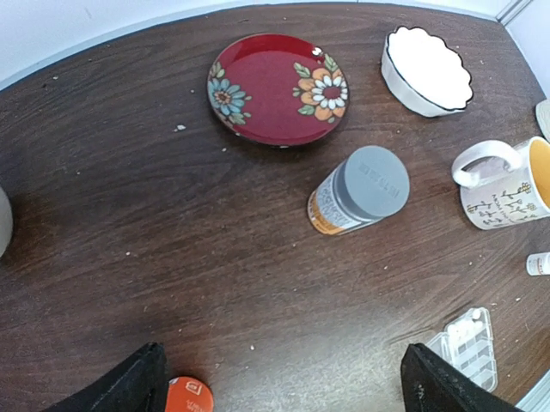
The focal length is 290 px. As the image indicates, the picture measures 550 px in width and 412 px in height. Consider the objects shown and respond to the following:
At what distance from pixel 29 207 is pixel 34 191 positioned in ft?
0.062

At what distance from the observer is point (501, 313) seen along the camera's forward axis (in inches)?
12.16

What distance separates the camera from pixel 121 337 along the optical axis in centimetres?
24.0

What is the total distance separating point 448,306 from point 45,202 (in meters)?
0.483

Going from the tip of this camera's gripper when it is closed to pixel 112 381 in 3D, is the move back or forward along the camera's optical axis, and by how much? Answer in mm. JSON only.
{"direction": "back", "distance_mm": 30}

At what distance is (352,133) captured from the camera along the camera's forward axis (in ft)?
1.041

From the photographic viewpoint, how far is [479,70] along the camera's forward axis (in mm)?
388

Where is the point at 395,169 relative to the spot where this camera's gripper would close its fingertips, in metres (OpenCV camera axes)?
(0.080, -0.085, 0.102)

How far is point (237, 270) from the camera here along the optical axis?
27.1 cm

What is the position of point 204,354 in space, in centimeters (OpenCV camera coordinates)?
(-7.6, 13.6, 25.1)

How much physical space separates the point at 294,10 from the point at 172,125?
0.808 feet

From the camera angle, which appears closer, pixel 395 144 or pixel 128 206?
pixel 128 206

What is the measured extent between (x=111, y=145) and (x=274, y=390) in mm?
310

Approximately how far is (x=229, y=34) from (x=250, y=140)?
6.67 inches

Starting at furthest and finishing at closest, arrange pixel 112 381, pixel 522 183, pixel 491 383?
pixel 491 383, pixel 522 183, pixel 112 381

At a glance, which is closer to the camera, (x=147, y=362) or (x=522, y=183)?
(x=147, y=362)

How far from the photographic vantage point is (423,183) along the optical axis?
1.052 feet

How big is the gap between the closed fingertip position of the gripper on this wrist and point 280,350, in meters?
0.187

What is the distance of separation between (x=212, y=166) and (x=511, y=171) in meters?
0.313

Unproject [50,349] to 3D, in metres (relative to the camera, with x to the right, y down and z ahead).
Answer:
(-0.254, 0.148, 0.221)

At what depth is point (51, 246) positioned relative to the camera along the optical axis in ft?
0.797

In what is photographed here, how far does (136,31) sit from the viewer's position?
30.4cm

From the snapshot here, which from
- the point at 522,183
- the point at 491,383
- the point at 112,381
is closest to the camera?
the point at 112,381

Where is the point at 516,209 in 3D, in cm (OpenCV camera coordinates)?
(25.0, -0.5, 24.1)

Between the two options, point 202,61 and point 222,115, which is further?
point 202,61

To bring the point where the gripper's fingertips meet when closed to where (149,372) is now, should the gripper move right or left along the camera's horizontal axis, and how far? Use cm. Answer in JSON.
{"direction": "left", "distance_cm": 4.7}

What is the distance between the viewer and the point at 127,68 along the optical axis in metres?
0.293
